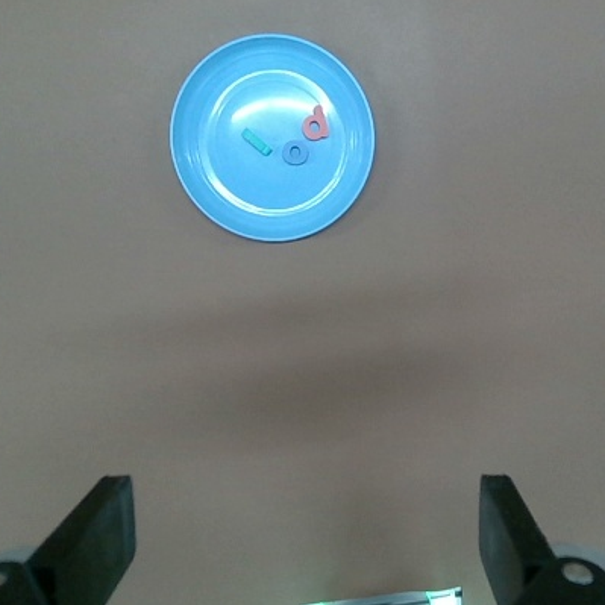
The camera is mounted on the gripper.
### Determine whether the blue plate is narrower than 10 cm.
No

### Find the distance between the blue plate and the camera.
59 cm

